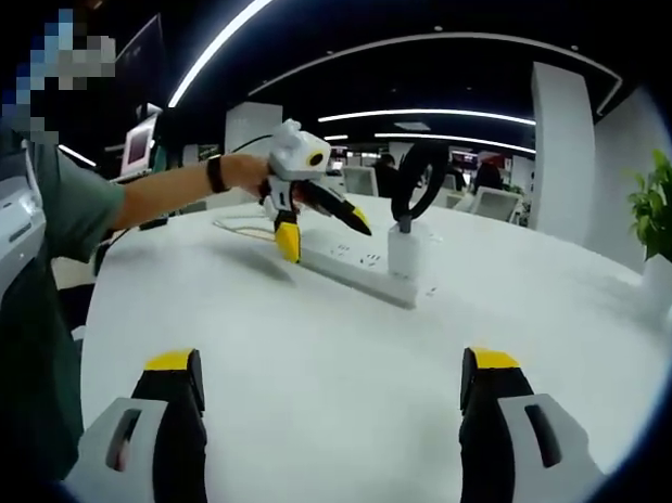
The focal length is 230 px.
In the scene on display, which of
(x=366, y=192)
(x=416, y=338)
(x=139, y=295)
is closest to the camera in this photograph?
(x=416, y=338)

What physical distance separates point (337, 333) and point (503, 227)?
31.39 inches

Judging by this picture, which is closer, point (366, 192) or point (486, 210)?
point (486, 210)

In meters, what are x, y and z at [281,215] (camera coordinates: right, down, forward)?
(-0.068, -0.046, 0.280)

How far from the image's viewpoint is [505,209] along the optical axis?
1.426 meters

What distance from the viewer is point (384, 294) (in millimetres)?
235

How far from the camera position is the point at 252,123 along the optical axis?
13.730 ft

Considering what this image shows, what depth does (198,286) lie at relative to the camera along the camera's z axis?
10.03 inches

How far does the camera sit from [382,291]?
0.775 feet

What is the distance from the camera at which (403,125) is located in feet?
15.532

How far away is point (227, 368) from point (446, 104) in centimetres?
519.3

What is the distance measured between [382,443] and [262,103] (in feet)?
18.269

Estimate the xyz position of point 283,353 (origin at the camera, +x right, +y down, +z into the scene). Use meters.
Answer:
(-0.042, 0.082, 0.167)

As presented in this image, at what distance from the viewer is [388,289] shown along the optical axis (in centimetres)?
23.3

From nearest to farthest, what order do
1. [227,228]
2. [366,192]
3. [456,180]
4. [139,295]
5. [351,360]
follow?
[351,360] → [139,295] → [227,228] → [366,192] → [456,180]

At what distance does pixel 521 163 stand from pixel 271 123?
5981mm

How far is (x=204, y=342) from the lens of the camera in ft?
0.547

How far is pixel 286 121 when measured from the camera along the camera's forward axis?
278mm

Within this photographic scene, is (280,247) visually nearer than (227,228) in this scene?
Yes

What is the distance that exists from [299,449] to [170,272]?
0.311 metres

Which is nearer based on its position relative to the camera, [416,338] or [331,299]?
[416,338]

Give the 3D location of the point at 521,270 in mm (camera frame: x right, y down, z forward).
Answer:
(347, 34, 325)

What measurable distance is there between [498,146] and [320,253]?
6.034 metres
